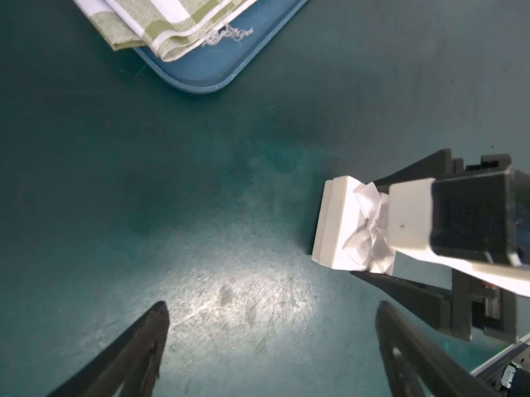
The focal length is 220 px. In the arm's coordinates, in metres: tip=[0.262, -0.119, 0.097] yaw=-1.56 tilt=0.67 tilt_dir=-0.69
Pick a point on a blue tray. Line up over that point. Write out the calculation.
Blue tray: pixel (209, 66)
Where the gripper would land: (219, 262)
Gap right in the image ≈ -0.010 m
Gap up in the image ≈ 0.139 m
Image right, in the arm's axes = (cos(yaw), sin(yaw)) = (cos(-1.56), sin(-1.56)) = (0.011, -1.000)
Image up, in the arm's axes = (-sin(yaw), cos(yaw)) = (1.000, 0.011)
Move = gap right × image right + gap up × image up = -0.010 × (0.011, -1.000) + 0.139 × (1.000, 0.011) = (0.139, 0.012) m
Target = tip + move = (0.262, -0.119) + (0.139, 0.012) = (0.401, -0.107) m
Distance to move = √(0.139² + 0.012²) = 0.140 m
Lined up before moving (within 0.02 m)? 0.140 ≥ 0.02, so no
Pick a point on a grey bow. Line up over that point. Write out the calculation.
Grey bow: pixel (366, 247)
Where the gripper would land: (219, 262)
Gap right in the image ≈ 0.111 m
Gap up in the image ≈ 0.009 m
Image right, in the arm's axes = (cos(yaw), sin(yaw)) = (cos(-1.56), sin(-1.56)) = (0.011, -1.000)
Image up, in the arm's axes = (-sin(yaw), cos(yaw)) = (1.000, 0.011)
Move = gap right × image right + gap up × image up = 0.111 × (0.011, -1.000) + 0.009 × (1.000, 0.011) = (0.010, -0.111) m
Target = tip + move = (0.262, -0.119) + (0.010, -0.111) = (0.272, -0.230) m
Distance to move = √(0.010² + (-0.111)²) = 0.111 m
Lined up before moving (within 0.02 m)? 0.111 ≥ 0.02, so no
